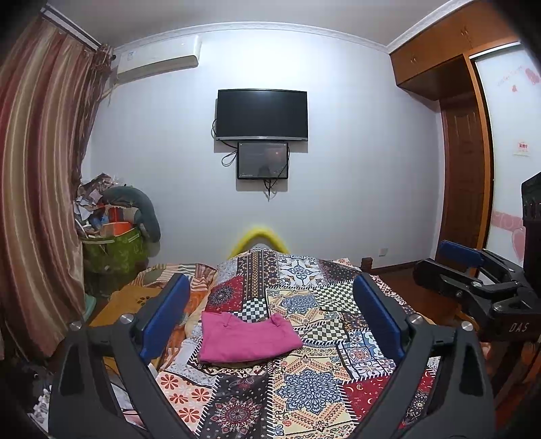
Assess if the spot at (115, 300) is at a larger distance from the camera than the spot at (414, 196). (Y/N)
N
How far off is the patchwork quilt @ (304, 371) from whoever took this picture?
about 0.37 m
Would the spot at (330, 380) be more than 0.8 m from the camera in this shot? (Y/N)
N
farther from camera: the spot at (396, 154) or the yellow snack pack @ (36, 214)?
not in frame
